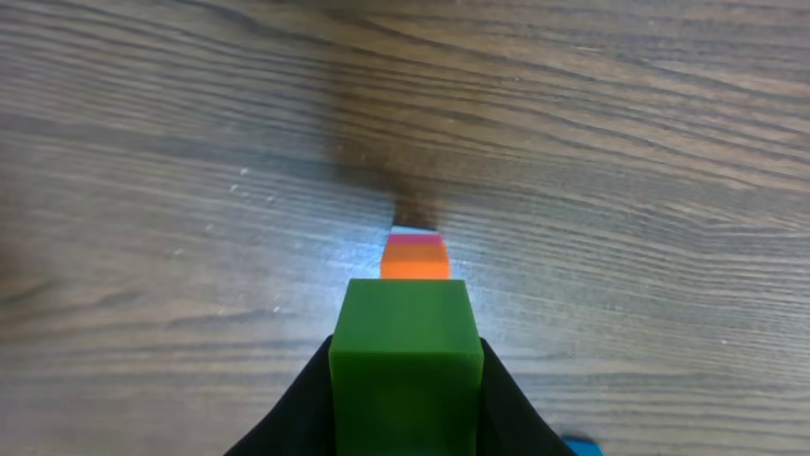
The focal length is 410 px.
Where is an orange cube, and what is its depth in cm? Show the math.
Pixel: (417, 261)
Edge pixels: (381, 261), (449, 261)
Size in pixels = 449 - 381 = 68 px
Actual size ≈ 2.7 cm
Distance = focal length × actual size / size in pixels = 410 × 2.7 / 68 = 16.3 cm
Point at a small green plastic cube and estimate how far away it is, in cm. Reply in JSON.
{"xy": [405, 332], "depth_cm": 7.7}
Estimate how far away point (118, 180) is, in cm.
22.6
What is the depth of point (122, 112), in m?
0.22
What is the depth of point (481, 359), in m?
0.07
